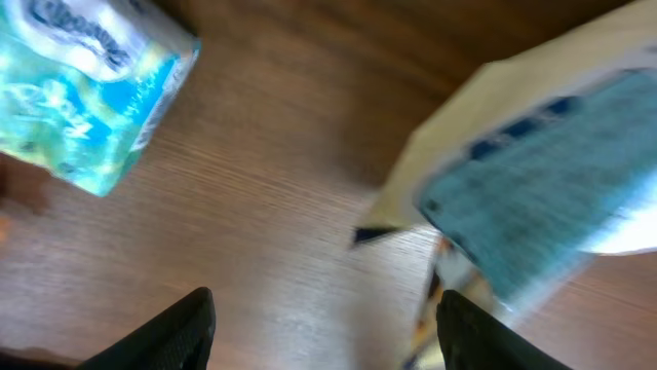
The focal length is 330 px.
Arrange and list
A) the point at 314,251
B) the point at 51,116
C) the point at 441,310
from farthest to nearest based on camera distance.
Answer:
1. the point at 314,251
2. the point at 51,116
3. the point at 441,310

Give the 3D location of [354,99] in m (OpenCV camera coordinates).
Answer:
(0.012, -0.036, 0.141)

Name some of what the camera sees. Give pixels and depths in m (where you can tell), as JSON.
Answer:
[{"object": "cream packet", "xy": [534, 164]}, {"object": "small teal tissue pack", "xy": [87, 93], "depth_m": 0.111}]

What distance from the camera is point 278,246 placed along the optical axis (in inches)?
7.54

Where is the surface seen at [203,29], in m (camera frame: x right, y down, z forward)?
(-0.046, -0.059, 0.126)

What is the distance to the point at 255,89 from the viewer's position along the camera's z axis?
140 mm

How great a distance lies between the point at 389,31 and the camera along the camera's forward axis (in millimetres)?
126

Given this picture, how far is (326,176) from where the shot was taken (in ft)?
0.54

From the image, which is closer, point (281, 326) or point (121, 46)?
point (121, 46)

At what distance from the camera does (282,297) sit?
0.22m

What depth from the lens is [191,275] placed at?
8.14 inches

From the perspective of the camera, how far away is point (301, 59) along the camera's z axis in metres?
0.13

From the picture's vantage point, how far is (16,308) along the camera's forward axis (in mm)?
229

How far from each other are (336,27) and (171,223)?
0.13m

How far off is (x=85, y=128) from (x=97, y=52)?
30 millimetres

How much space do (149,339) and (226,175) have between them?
0.11 meters

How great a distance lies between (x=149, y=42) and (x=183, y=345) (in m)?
0.09

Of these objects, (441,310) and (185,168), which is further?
(185,168)
